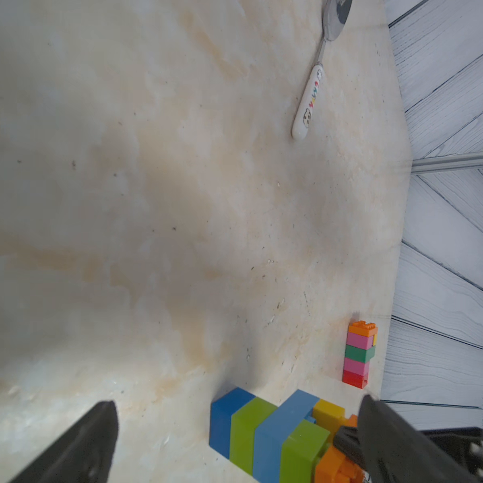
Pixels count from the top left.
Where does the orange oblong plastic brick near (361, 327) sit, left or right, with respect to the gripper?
Right
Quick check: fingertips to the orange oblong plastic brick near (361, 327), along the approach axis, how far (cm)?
Roughly 27.5 centimeters
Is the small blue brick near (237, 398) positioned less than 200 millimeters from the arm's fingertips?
Yes
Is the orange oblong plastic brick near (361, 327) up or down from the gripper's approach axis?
Down
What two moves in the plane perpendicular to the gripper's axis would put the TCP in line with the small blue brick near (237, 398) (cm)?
Right: 0.4 centimeters / down: 9.2 centimeters
